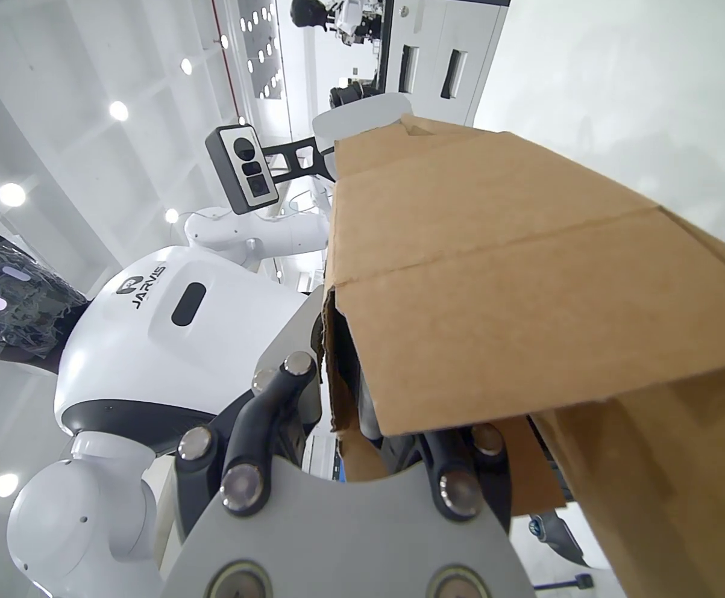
how far behind the carton seen at (495,284), depth-wise, is the point at (62,77) in feet? Digits only.

8.4

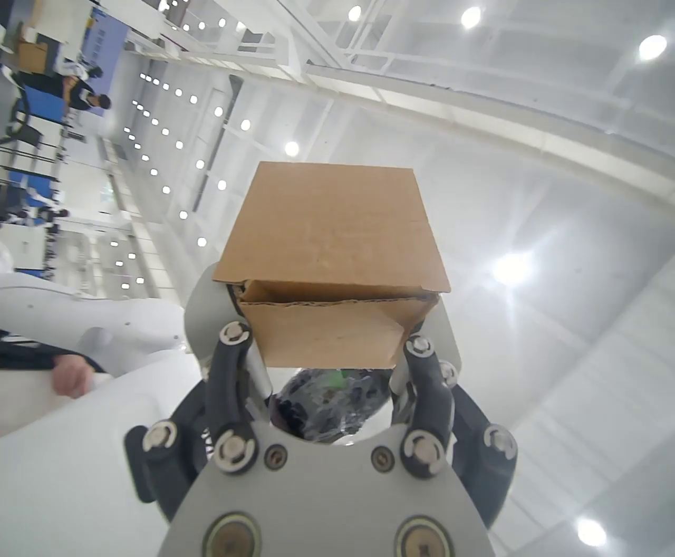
how far behind the carton seen at (329,238), depth-wise, is the point at (569,480) in feet? Digits only.

7.2

